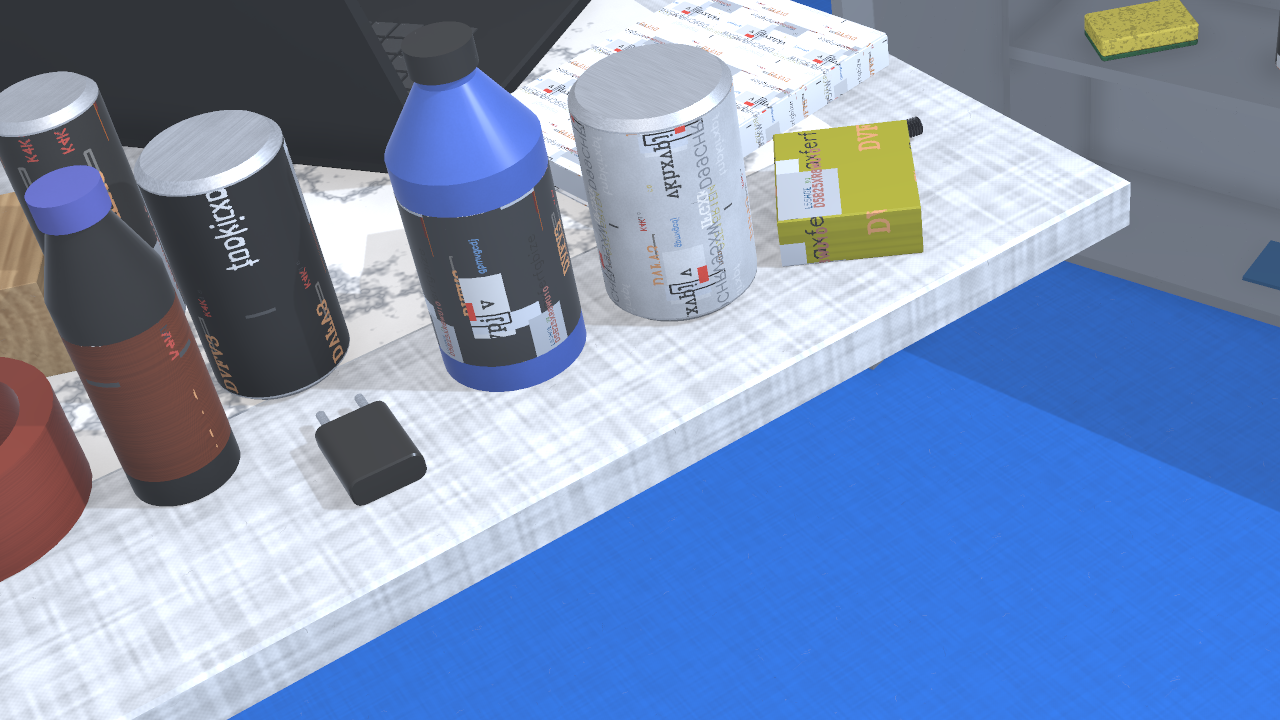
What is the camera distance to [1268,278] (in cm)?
202.3

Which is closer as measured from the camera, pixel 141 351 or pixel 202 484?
pixel 141 351

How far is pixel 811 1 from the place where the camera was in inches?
110.50

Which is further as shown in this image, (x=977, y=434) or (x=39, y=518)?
(x=977, y=434)

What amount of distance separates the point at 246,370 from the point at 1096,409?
136.0cm

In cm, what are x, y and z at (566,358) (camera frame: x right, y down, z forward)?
(-3.4, -0.1, 76.1)

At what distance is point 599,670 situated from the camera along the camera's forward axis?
1.731 meters

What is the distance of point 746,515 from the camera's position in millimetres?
1875

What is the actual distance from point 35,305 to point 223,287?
122 mm

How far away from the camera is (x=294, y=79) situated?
87.2 cm

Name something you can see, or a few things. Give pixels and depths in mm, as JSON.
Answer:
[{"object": "can", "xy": [665, 180], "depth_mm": 725}]

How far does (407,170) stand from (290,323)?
0.105 m

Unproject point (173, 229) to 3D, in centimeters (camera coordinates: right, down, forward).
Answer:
(-20.1, -5.6, 71.7)

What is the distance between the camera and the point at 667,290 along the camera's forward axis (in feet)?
2.500

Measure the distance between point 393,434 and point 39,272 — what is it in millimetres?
207

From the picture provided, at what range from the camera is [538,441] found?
0.727m

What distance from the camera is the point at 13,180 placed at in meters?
0.764

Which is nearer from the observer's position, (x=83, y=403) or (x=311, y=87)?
(x=83, y=403)
